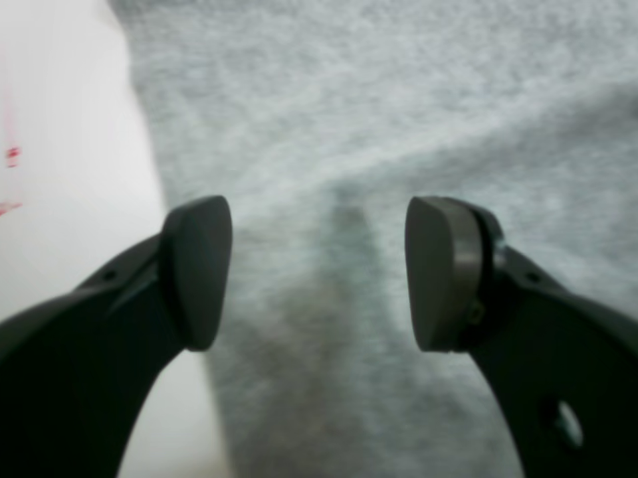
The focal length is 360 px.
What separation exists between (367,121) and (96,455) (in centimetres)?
15.0

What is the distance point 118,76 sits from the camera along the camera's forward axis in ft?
0.748

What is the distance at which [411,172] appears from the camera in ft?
0.505

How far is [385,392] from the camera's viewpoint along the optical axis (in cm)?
13.7

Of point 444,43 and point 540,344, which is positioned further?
point 444,43

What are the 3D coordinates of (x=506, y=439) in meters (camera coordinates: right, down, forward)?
(0.065, 0.069, 0.122)

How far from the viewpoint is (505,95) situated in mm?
150

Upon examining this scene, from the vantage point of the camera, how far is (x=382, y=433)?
13.4cm

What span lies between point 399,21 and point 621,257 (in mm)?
139

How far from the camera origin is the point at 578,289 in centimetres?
12.6

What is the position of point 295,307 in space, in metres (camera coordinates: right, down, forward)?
(-0.010, 0.030, 0.156)

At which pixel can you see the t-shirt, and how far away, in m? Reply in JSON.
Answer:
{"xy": [426, 99], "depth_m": 0.159}

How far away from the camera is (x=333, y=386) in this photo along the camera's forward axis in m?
0.143

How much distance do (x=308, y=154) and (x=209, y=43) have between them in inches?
3.99

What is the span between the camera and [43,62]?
0.841 feet

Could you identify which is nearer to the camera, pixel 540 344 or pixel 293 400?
pixel 540 344

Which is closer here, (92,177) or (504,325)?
(504,325)

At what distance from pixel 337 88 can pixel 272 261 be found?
8.8 centimetres
